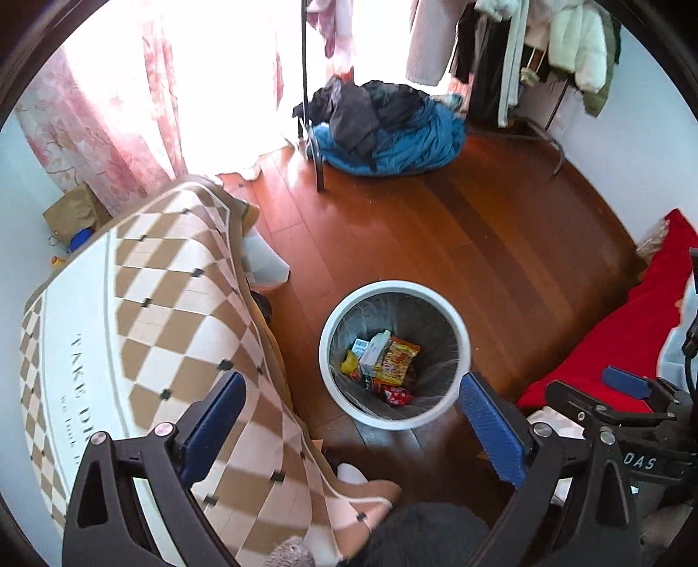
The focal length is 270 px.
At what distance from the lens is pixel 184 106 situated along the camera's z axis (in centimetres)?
56.3

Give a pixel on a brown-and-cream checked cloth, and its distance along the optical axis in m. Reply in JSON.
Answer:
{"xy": [175, 305], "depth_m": 0.260}

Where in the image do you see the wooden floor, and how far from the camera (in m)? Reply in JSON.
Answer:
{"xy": [480, 244], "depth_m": 0.823}

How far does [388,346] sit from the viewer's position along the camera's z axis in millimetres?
574

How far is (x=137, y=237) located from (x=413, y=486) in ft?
2.54

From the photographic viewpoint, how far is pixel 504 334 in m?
0.69

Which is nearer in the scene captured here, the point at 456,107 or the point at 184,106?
the point at 184,106

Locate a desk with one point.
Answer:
(66,349)

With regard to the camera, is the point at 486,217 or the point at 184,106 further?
the point at 486,217

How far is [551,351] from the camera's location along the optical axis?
663mm

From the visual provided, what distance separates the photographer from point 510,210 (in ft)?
2.96

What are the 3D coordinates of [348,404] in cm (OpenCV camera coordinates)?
(-0.1, 16.5, 37.7)

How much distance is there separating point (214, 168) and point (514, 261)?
1.15 metres

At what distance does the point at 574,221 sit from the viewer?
90.9 cm

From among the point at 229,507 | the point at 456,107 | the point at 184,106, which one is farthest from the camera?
the point at 456,107

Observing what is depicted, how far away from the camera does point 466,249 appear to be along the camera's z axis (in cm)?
81.4

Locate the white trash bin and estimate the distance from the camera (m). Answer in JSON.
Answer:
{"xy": [395, 423], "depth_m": 0.360}

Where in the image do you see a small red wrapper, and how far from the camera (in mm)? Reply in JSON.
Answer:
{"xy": [397, 396], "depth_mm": 516}

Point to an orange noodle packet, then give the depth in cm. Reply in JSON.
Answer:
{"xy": [396, 361], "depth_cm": 54.8}

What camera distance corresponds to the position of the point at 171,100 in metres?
0.51

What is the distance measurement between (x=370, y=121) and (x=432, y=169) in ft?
1.14

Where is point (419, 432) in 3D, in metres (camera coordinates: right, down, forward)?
(0.177, 0.345, 0.589)

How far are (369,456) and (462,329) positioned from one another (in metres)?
0.39
